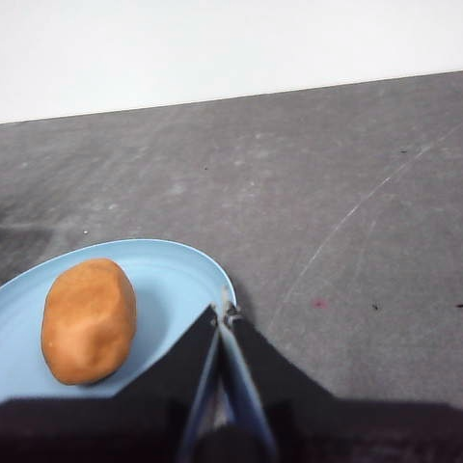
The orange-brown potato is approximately 5.3 centimeters in width.
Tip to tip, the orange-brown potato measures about 8.2 centimeters.
